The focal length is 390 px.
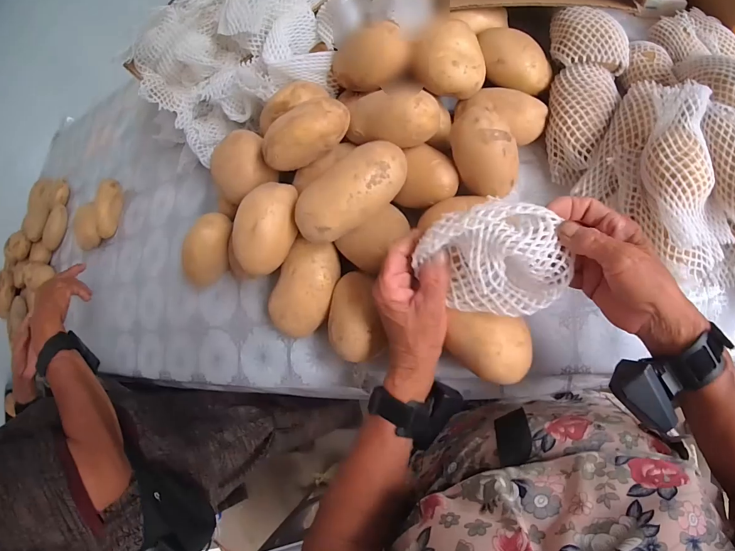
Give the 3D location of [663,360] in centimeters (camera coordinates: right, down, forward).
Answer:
(21.7, 6.1, 21.9)

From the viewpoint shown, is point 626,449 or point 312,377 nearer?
point 626,449

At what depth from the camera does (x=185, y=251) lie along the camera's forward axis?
18.23 inches

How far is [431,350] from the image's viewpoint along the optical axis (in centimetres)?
32.3

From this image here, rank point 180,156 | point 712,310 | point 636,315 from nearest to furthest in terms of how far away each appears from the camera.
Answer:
point 636,315
point 712,310
point 180,156

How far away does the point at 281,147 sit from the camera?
1.195 ft

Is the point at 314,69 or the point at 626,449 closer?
the point at 626,449

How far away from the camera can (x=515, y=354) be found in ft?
1.00

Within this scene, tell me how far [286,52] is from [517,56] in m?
0.28

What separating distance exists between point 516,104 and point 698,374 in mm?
325

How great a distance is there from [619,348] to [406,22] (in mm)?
419

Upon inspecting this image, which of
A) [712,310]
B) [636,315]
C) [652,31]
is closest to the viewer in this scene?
[636,315]

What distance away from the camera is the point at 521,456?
263 millimetres

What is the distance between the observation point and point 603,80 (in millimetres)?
330

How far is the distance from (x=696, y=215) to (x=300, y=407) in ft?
2.75

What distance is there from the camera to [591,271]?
274 mm

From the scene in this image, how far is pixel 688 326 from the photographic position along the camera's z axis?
0.654 ft

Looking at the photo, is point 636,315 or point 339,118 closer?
point 636,315

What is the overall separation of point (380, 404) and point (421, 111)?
26.9cm

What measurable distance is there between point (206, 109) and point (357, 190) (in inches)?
13.06

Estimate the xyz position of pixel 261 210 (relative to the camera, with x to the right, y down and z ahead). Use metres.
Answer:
(-0.109, -0.066, 0.377)

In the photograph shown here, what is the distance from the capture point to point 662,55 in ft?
1.01

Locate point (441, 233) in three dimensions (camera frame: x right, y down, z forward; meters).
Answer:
(0.056, -0.032, 0.291)
